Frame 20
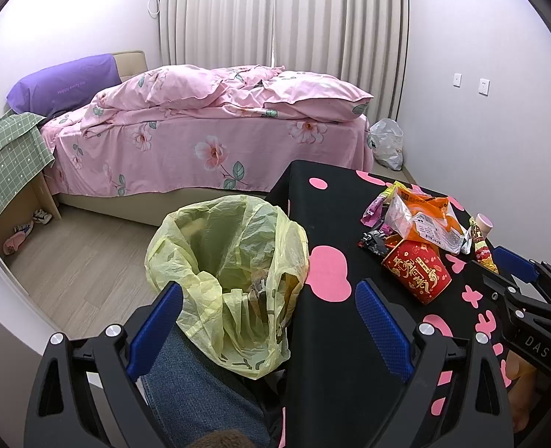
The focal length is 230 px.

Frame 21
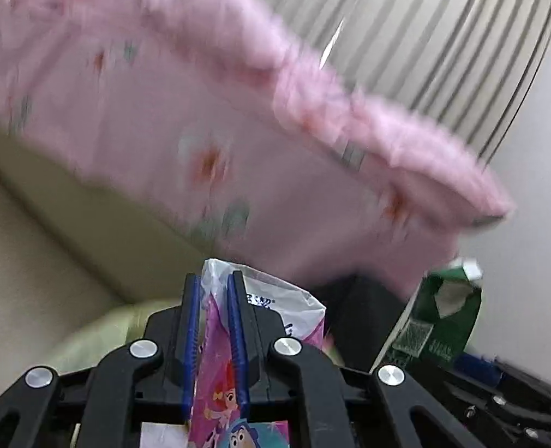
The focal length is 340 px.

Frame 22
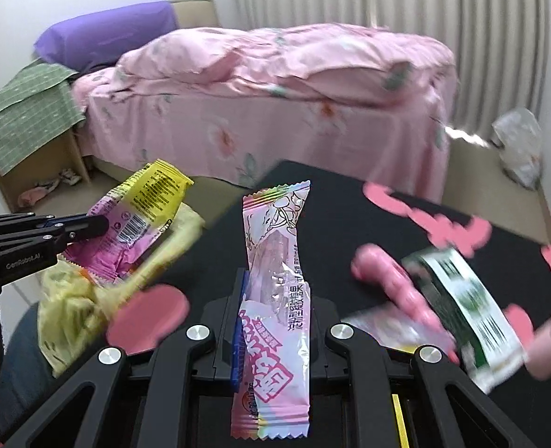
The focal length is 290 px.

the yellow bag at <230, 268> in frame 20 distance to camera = 37.0 centimetres
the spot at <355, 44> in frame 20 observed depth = 161.8 centimetres
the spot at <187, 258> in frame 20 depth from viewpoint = 31.9 centimetres
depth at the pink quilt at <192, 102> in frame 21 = 53.1 centimetres
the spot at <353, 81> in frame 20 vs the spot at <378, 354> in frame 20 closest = the spot at <378, 354> in frame 20
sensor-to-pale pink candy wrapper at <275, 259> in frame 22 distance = 10.7 centimetres
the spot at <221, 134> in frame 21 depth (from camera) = 54.0 centimetres
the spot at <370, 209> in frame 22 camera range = 38.2 centimetres
